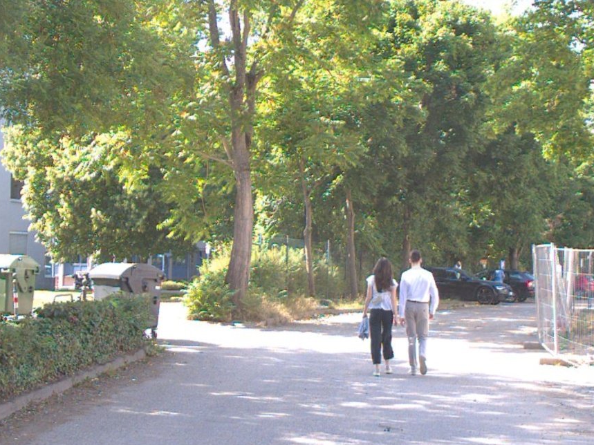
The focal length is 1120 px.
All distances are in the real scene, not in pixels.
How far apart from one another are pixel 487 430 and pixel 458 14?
1153 inches

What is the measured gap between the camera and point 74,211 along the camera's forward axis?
41267 mm

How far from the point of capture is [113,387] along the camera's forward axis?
13023mm

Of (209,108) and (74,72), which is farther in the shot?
(209,108)

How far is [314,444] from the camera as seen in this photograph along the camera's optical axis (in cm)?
979

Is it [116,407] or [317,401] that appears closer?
[116,407]

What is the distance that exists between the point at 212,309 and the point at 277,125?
614cm

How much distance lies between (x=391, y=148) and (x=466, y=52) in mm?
8251

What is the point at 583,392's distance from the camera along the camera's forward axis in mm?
14991

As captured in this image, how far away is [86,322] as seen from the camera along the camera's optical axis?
45.4ft

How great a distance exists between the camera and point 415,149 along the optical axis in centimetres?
3712

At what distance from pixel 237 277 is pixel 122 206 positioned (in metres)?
15.4

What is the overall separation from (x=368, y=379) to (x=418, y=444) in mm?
5369

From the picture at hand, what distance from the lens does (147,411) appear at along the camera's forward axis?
11.3m

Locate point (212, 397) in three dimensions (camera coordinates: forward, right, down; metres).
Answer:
(12.68, -0.96, 1.91)

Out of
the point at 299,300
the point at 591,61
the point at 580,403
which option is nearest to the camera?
the point at 580,403

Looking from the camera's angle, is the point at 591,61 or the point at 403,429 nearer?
the point at 403,429

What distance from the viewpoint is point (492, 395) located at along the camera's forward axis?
14.3 metres

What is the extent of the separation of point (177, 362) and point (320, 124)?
1291cm

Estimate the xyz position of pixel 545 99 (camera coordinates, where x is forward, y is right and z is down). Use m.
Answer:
(26.89, 5.87, -2.79)

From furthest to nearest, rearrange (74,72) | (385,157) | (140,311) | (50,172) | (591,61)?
(50,172) > (385,157) > (591,61) > (140,311) > (74,72)

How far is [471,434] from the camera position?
1092 cm

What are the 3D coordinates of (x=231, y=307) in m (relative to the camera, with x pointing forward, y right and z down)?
(26.89, -1.60, 1.95)
